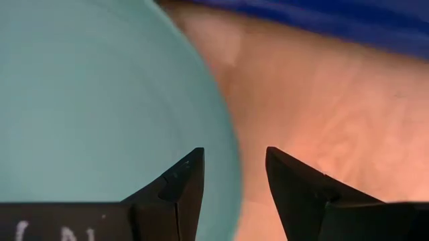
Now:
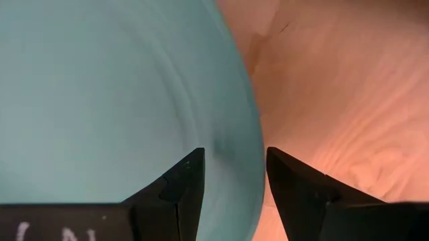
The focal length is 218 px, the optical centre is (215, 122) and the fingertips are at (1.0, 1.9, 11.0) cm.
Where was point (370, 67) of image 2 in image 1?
[310, 83]
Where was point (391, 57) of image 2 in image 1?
[322, 76]
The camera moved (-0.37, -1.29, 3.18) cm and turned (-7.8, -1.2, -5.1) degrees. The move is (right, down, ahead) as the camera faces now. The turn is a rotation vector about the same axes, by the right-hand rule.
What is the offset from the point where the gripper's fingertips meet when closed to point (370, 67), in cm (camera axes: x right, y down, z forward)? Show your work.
Match in image 1: (310, 83)
Lens distortion: small
Without the rotation = (310, 83) rotated by (7.8, 1.2, 5.1) degrees = (323, 60)
Parallax in x = 323 - 370 = -47 px
Pixels from centre = 323 - 215 = 108 px
Depth = (focal length × move right - pixels from centre × move ahead) / parallax = (218 × (-0.37) - 108 × 3.18) / (-47) = (-80.66 - 343.44) / (-47) = -424.1 / (-47) = 9.0 cm
Right of the camera = (x - centre x) × depth / focal length = (370 - 215) × 9.0 / 218 = 6.4 cm
Down from the camera = (y - centre y) × depth / focal length = (67 - 122) × 9.0 / 218 = -2.3 cm
Offset = (right, down, depth) - fingertips = (6.4, -2.3, 9.0) - (1.0, 1.9, 11.0) = (5.4, -4.2, -2.0) cm
Between the fingers? no
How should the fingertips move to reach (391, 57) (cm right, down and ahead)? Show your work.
Match in image 1: (322, 76)
Lens distortion: small
Without the rotation = (322, 76) rotated by (7.8, 1.2, 5.1) degrees = (337, 54)
Parallax in x = 337 - 391 = -54 px
Pixels from centre = 337 - 215 = 122 px
Depth = (focal length × move right - pixels from centre × move ahead) / parallax = (218 × (-0.37) - 122 × 3.18) / (-54) = (-80.66 - 387.96) / (-54) = -468.62 / (-54) = 8.7 cm
Right of the camera = (x - centre x) × depth / focal length = (391 - 215) × 8.7 / 218 = 7.0 cm
Down from the camera = (y - centre y) × depth / focal length = (57 - 122) × 8.7 / 218 = -2.6 cm
Offset = (right, down, depth) - fingertips = (7.0, -2.6, 8.7) - (1.0, 1.9, 11.0) = (6.0, -4.5, -2.3) cm
Between the fingers? no
